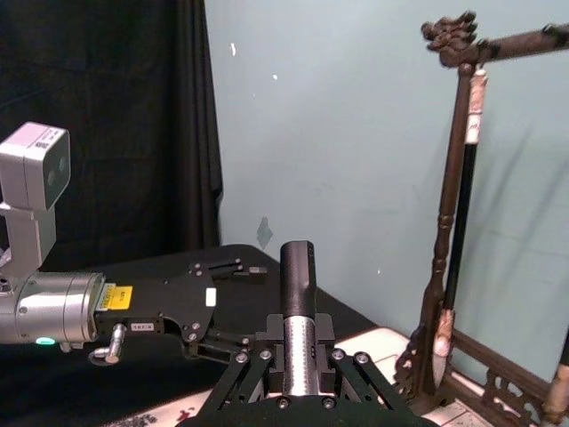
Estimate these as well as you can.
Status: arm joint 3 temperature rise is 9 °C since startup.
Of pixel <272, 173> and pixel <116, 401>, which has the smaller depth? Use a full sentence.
The nearer to the camera, of pixel <272, 173> and pixel <116, 401>, is pixel <116, 401>.
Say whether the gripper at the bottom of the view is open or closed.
It is closed around a black and silver cylindrical object.
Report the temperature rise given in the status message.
9 °C
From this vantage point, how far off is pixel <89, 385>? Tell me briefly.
Pixel <89, 385> sits 38.0 cm from the camera.
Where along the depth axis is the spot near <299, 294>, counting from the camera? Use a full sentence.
In this image, the depth of the spot near <299, 294> is roughly 16.3 cm.
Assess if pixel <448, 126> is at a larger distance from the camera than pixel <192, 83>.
No
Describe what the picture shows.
A gripper holds a black and silver cylindrical object, with another robot arm on the left, a carved wooden stand with hanging brushes on the right, and a dark curtain and pale blue wall behind.
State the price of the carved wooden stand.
Can't tell from the photo.
